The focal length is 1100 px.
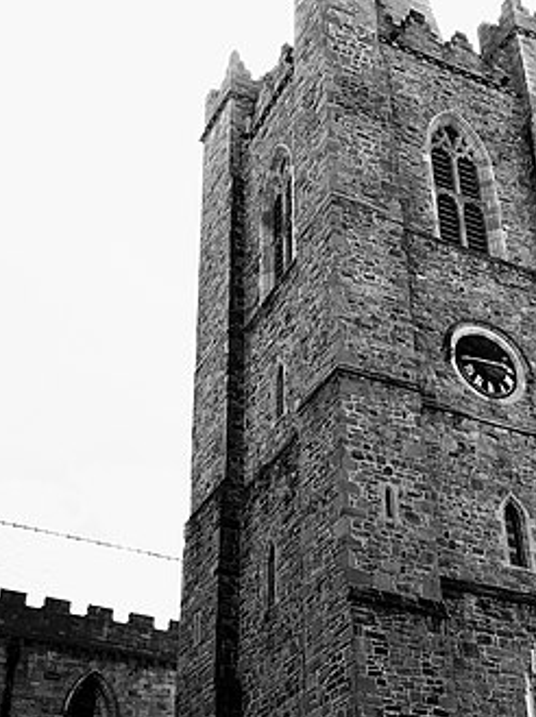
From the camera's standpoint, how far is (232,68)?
101 ft

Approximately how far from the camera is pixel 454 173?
83.2 feet

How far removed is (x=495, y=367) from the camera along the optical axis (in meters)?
22.0

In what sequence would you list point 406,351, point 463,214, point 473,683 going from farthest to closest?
point 463,214 > point 406,351 > point 473,683

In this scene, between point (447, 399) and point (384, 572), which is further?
point (447, 399)

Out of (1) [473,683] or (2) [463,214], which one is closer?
(1) [473,683]

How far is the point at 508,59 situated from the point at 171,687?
59.5ft

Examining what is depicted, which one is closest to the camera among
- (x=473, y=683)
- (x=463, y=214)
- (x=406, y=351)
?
(x=473, y=683)

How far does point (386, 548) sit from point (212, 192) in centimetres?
1429

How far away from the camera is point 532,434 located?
21011 mm

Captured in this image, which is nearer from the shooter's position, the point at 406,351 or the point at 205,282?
the point at 406,351

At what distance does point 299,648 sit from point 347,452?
11.3ft

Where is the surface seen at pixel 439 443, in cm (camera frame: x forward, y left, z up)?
(1994, -312, -155)

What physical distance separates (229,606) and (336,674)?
5.14 metres

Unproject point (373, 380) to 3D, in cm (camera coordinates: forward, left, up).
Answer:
(1958, -189, -39)

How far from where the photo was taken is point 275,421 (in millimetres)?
22342

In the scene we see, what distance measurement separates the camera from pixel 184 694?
71.8 ft

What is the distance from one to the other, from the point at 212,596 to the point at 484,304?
8.19m

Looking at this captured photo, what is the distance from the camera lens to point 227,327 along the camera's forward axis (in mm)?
25284

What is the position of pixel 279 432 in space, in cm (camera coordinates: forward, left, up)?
(2193, -24, -148)

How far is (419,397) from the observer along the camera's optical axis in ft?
65.1

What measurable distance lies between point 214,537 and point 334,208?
7.07m

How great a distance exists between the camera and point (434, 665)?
16.7m
